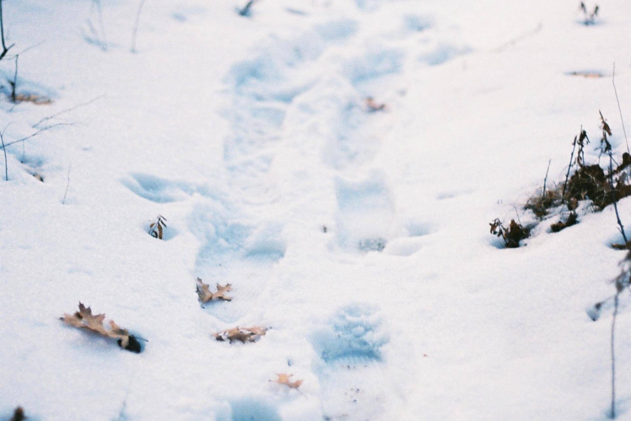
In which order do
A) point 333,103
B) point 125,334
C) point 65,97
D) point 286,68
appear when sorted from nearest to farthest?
point 125,334
point 65,97
point 333,103
point 286,68

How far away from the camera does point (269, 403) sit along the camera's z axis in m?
1.71

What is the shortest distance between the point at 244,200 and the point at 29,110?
5.75 feet

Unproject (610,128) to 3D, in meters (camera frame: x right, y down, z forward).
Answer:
(1.89, -0.52, 2.54)

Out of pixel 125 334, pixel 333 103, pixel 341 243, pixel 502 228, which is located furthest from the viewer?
pixel 333 103

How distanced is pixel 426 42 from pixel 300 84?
1979mm

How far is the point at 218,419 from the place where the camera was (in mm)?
1636

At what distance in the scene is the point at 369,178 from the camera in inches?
132

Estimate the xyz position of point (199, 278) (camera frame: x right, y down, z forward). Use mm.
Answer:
(-690, 406, 2355)

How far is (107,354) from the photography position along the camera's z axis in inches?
66.9

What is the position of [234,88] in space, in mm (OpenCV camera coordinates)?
(-879, -1323, 4309)

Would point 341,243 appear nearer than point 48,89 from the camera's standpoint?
Yes

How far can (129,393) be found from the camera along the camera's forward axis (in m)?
1.59

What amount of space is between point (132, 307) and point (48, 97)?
228cm

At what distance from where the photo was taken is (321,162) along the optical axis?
343 cm

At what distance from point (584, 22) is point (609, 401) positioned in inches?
168

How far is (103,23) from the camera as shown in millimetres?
4617

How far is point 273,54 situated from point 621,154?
3.94m

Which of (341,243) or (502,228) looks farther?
(341,243)

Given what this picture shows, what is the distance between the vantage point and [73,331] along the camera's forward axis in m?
1.72

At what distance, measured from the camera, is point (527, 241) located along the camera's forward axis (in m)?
2.29

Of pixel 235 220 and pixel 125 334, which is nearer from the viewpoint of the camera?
pixel 125 334

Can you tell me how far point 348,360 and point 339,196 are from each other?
1444mm
